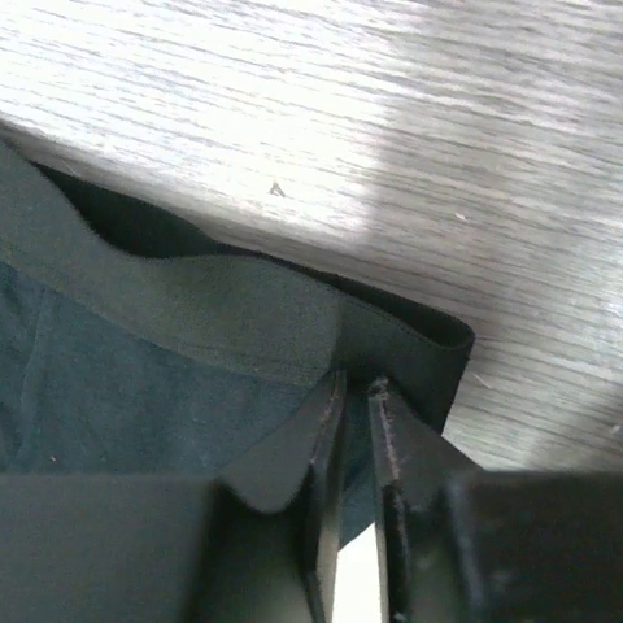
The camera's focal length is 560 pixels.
How far do I need to slide sideways to line up with the dark cloth near (61, 338)?
[1] right 9.3 centimetres
[2] left 9.3 centimetres
[2]
After a 1 centimetre push forward along its pointing axis, is the end effector still shy of the dark cloth near (61, 338)?
[1] No
[2] Yes
[2]
